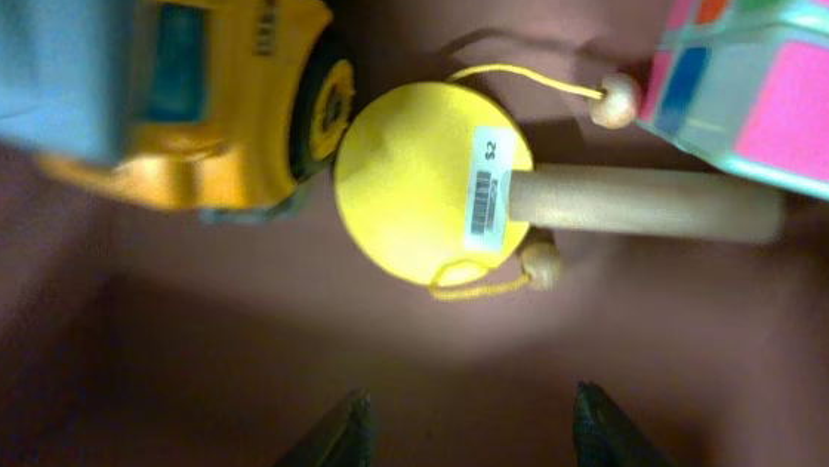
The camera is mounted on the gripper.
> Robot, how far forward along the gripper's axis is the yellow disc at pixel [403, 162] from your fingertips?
4.3 centimeters.
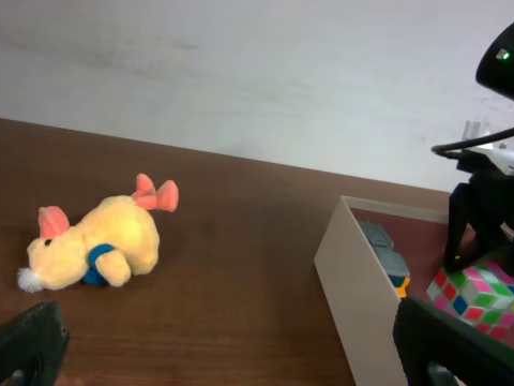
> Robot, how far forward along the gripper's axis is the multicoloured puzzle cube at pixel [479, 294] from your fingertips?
17.7 centimeters.
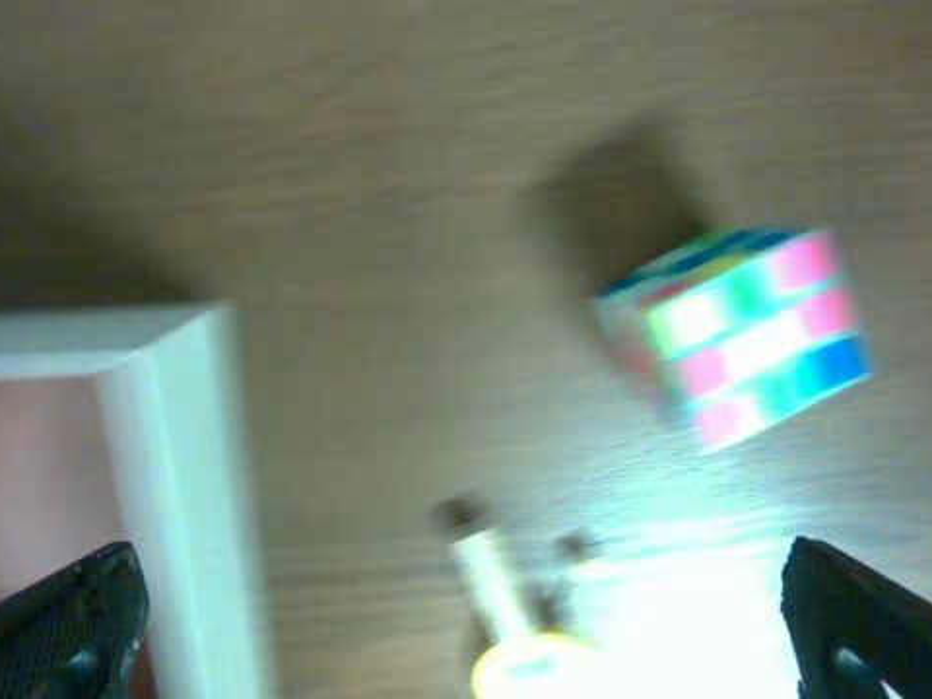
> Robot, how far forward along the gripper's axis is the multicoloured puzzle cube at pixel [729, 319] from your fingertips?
11.6 centimeters.
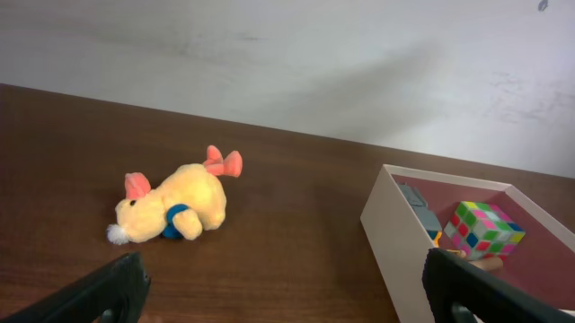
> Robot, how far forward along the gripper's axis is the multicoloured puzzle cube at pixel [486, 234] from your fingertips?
21.2 centimeters.
